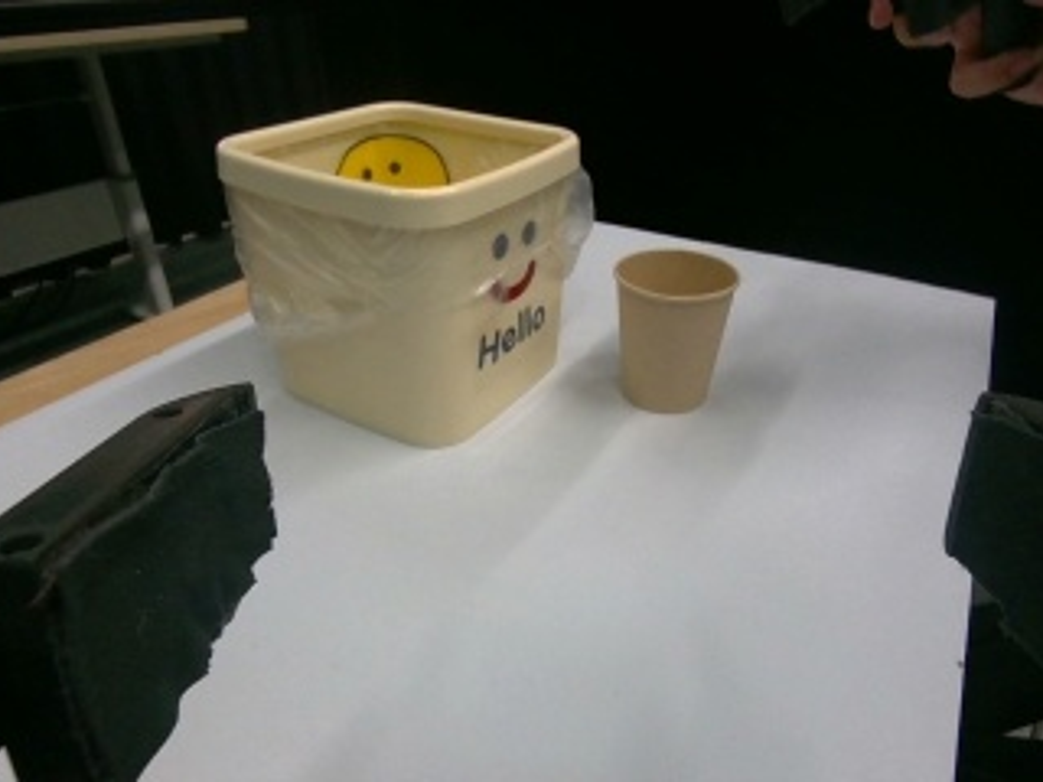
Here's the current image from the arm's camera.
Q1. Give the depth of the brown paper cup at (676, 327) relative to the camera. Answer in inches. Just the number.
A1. 15.4

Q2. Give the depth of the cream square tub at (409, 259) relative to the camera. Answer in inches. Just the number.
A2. 13.3

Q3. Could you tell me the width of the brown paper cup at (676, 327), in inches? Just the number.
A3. 2.2

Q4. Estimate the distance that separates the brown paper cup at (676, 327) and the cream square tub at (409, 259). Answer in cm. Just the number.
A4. 15.0

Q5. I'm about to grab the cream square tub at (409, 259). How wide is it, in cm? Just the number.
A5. 20.4

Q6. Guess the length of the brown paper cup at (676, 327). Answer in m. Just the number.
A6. 0.102

